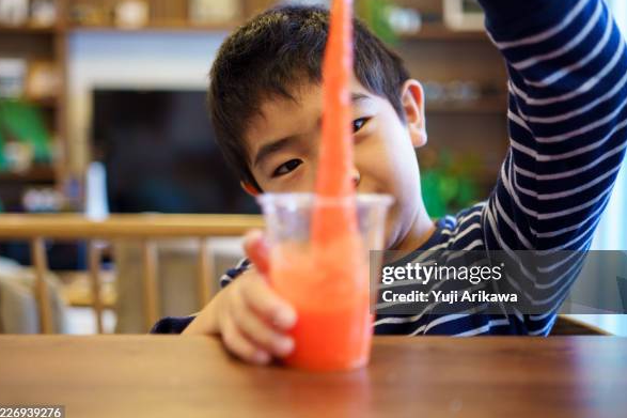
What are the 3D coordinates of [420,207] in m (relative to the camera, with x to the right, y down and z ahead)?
(0.14, 0.00, 0.92)

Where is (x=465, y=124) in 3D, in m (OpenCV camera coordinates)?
(1.02, -0.57, 4.68)

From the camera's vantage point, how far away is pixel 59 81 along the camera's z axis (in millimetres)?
4451

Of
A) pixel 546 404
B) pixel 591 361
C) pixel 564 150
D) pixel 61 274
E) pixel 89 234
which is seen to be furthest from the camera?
pixel 61 274

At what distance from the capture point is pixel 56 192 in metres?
4.52

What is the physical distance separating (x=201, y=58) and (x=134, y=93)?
0.50 m

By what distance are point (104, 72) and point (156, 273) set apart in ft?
10.3

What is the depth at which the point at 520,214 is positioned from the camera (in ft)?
2.37

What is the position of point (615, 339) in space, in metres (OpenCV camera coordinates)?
(0.21, 0.09, 0.50)

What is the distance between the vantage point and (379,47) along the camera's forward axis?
997mm

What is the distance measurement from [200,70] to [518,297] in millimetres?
4185

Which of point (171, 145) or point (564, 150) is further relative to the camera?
point (171, 145)

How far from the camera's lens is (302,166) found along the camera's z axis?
0.82m

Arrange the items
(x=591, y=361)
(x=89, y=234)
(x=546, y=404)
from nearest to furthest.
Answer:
(x=546, y=404), (x=591, y=361), (x=89, y=234)

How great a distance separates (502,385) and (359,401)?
8cm

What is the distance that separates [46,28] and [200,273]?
3303 millimetres

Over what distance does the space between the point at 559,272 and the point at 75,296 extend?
8.38ft

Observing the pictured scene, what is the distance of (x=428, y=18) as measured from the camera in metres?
4.48

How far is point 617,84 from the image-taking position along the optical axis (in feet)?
1.95

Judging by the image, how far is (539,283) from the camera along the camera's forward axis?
74 centimetres

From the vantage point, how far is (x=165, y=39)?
4622 millimetres

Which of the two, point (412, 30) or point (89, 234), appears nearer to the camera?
point (89, 234)

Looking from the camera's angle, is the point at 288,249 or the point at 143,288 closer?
the point at 288,249
